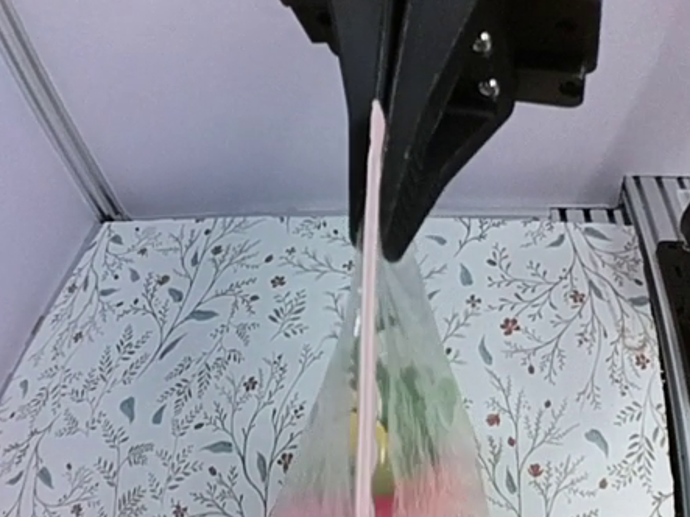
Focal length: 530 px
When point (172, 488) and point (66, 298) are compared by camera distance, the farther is point (66, 298).
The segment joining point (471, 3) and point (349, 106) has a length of 4.1 centimetres.
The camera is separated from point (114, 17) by 54.4 centimetres.
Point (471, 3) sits 11.9 centimetres from the camera.
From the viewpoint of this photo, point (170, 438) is 46.2 centimetres away.
